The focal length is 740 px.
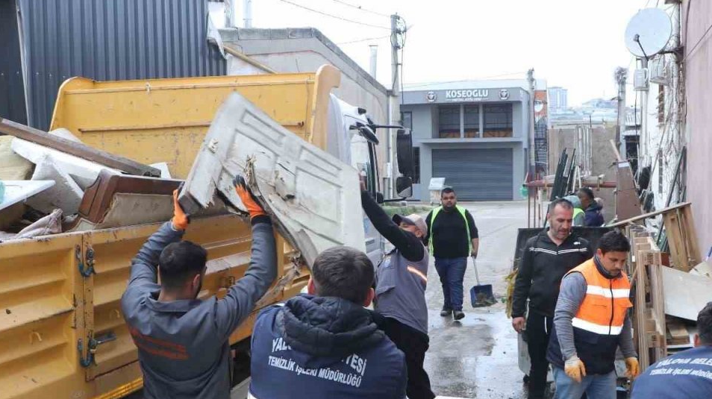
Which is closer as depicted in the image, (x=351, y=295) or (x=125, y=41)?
(x=351, y=295)

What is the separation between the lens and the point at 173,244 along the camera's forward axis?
9.43ft

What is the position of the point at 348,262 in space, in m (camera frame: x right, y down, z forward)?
(-0.02, 0.20, 2.31)

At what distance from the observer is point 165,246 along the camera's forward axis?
124 inches

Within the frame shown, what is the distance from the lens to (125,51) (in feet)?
28.2

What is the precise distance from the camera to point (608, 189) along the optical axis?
16.5 metres

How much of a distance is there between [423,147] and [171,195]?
3858 centimetres

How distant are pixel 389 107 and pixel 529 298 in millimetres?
20069

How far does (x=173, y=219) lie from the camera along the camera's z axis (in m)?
3.21

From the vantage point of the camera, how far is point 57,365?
286cm

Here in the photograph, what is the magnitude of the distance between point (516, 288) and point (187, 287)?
9.57 feet

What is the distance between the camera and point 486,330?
325 inches

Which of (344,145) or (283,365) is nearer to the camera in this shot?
(283,365)

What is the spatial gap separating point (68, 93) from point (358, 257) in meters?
3.59

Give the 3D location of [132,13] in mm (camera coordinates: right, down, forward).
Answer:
(-2596, -2164, 8650)

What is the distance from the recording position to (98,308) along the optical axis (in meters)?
3.11

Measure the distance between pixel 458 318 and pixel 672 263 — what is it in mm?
2382

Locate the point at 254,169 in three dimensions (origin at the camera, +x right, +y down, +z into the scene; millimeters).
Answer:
(-442, -130, 3244)

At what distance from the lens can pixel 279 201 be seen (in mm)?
3242

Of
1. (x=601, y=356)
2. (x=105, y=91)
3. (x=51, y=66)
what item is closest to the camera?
(x=601, y=356)

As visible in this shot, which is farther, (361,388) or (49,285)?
(49,285)

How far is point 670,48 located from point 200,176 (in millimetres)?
10970

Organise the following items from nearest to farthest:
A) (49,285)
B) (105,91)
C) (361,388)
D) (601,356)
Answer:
1. (361,388)
2. (49,285)
3. (601,356)
4. (105,91)
